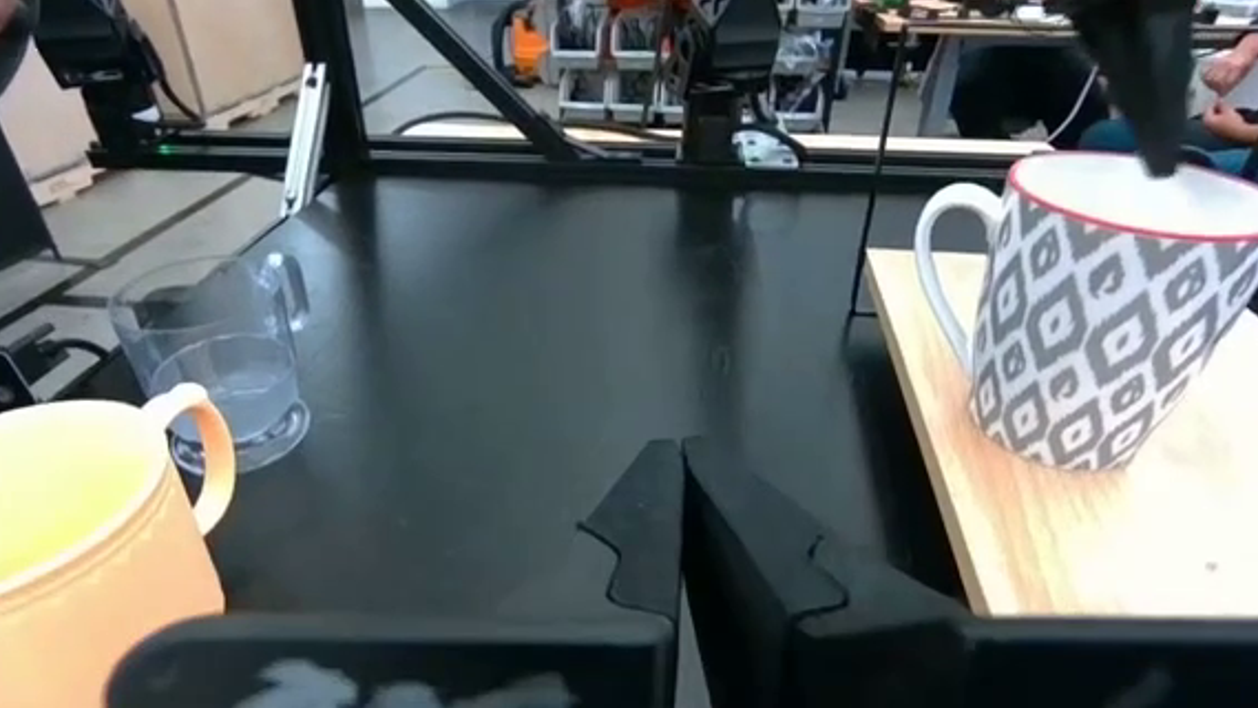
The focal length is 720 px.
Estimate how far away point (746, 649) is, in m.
0.072
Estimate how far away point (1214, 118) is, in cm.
176.0
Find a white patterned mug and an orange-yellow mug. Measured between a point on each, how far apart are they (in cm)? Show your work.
White patterned mug: pixel (1130, 255), depth ≈ 22.8 cm
Orange-yellow mug: pixel (51, 527), depth ≈ 23.8 cm
Difference in the image plane ≈ 36.3 cm
Depth difference = 23.8 - 22.8 = 1.0 cm
Distance = √(difference in the image plane² + depth difference²) = √(36.3² + 1.0²) = 36.3 cm
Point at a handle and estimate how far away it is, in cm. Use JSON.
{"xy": [184, 399], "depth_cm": 26.5}
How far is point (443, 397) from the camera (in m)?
0.398
